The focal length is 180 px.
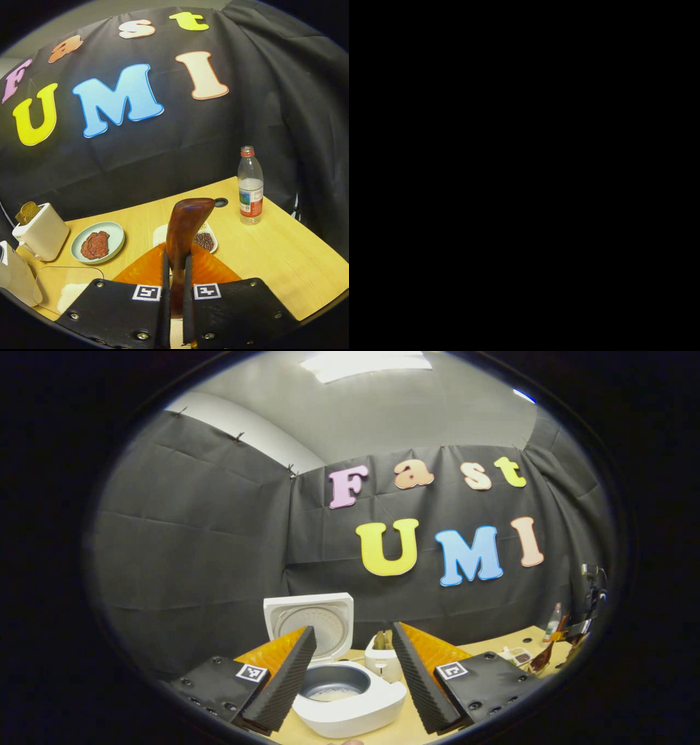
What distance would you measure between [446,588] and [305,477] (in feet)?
4.621

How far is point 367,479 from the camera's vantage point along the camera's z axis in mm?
1101

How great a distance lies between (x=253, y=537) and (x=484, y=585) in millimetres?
1338

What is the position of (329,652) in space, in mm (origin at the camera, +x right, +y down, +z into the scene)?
(-73, 384, 485)

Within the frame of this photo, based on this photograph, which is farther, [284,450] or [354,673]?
[284,450]

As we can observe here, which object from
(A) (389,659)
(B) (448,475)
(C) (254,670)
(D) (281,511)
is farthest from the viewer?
(D) (281,511)

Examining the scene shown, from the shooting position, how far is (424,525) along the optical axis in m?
0.877

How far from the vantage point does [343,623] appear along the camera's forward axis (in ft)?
1.631

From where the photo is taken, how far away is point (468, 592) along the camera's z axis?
2.317 feet

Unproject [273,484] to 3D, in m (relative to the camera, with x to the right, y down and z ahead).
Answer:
(-0.605, -0.587, 1.172)

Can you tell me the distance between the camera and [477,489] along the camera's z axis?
29.07 inches

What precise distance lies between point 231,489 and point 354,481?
0.820 meters

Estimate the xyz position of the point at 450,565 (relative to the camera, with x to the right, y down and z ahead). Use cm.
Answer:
(50.3, 8.6, 77.4)

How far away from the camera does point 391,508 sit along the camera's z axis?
984 mm

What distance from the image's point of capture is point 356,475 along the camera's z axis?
114.4 cm

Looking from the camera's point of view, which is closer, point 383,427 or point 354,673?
point 354,673

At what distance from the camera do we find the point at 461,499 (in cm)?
79.0

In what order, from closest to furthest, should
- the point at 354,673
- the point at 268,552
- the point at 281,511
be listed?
1. the point at 354,673
2. the point at 268,552
3. the point at 281,511

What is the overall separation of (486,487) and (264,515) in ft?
4.671

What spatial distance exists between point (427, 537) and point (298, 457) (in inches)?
97.77

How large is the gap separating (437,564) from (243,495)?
1.218m

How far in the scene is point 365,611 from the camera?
927 mm

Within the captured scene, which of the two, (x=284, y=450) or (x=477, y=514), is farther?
(x=284, y=450)
